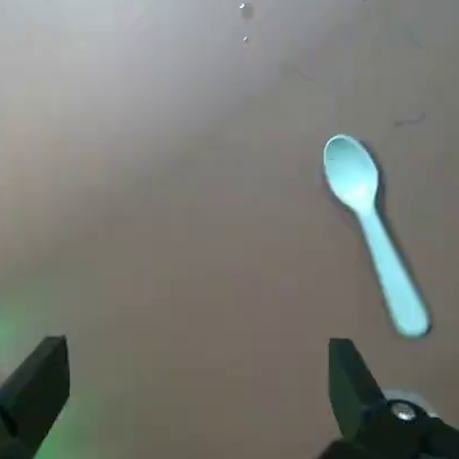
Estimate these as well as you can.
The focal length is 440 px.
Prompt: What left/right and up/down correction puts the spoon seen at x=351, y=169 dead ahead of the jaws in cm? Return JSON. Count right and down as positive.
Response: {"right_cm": 9.6, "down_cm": -4.9}

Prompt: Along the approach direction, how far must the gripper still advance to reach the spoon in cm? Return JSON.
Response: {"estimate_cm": 16.3}

